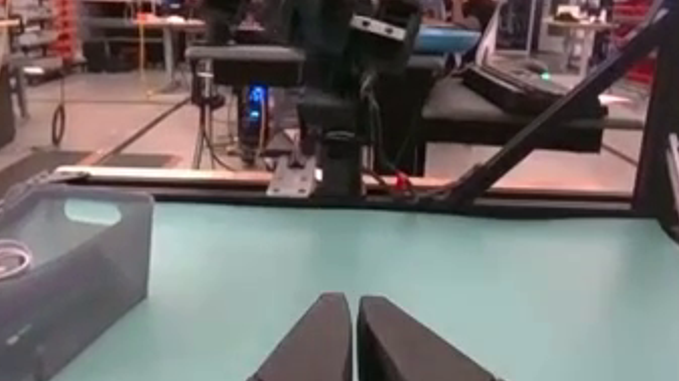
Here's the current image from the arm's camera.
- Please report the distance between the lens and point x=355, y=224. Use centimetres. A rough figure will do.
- Around 79 centimetres
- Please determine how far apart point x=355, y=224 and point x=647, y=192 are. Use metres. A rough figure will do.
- Around 0.38 metres
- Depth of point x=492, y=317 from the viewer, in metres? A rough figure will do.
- Around 0.58 metres
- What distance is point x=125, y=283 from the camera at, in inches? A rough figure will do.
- Around 21 inches
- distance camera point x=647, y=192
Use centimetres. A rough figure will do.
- Around 85 centimetres
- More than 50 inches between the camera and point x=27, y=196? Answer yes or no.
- No
